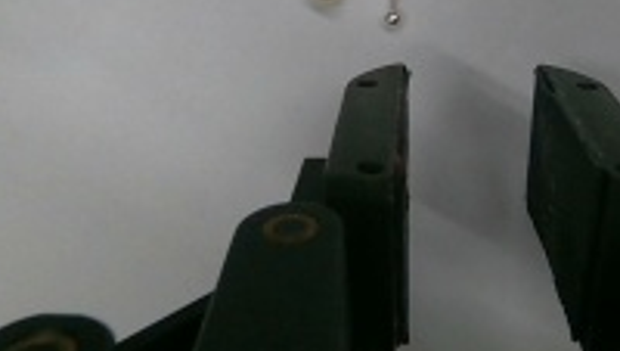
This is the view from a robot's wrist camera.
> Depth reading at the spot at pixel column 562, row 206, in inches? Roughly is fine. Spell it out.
three inches
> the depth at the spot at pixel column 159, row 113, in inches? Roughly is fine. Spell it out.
five inches
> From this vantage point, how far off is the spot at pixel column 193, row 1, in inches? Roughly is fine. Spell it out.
five inches
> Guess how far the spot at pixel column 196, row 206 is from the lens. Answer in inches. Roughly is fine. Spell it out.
five inches
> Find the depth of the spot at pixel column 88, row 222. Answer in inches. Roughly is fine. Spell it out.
five inches
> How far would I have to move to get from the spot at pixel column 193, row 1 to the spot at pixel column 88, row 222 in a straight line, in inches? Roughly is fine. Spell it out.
two inches
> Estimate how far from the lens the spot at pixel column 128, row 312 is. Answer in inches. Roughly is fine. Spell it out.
five inches
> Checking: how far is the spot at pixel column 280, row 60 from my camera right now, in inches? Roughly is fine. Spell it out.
five inches
